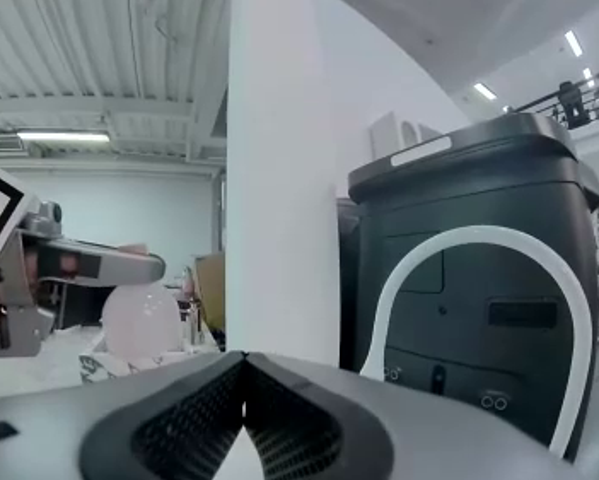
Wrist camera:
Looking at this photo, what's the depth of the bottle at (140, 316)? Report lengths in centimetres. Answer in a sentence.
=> The z-distance from the camera to the bottle at (140, 316) is 20.4cm.
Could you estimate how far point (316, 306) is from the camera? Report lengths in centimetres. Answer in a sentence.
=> From where the picture was taken, point (316, 306) is about 60.6cm away.
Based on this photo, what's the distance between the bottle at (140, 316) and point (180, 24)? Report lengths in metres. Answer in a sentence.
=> The straight-line distance between the bottle at (140, 316) and point (180, 24) is 2.256m.
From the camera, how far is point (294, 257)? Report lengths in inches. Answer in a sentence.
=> The z-distance from the camera to point (294, 257) is 23.3in.
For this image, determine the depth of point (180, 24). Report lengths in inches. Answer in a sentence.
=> The distance between the lens and point (180, 24) is 57.7in.
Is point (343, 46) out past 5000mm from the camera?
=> no
